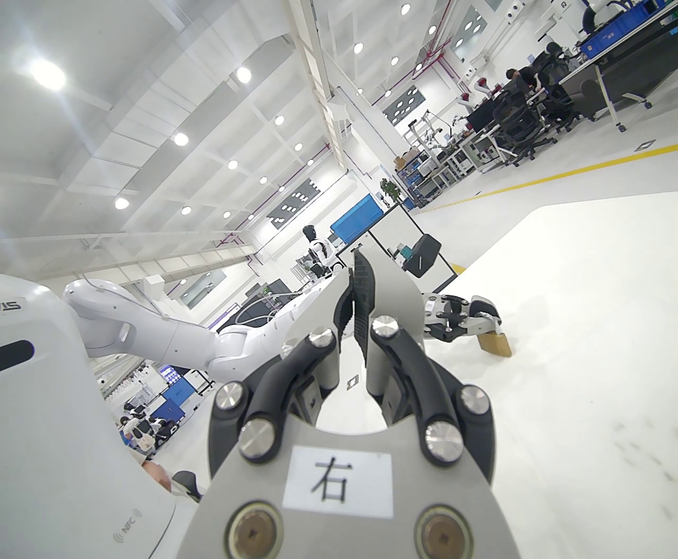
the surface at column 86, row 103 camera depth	7.0 ft
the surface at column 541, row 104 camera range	12.0 ft
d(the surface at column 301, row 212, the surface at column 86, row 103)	13.7 ft
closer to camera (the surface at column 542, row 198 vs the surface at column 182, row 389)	the surface at column 542, row 198
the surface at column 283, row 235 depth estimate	19.7 ft
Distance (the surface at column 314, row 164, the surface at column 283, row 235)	6.2 ft
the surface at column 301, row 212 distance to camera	19.7 ft
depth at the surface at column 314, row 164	20.0 ft
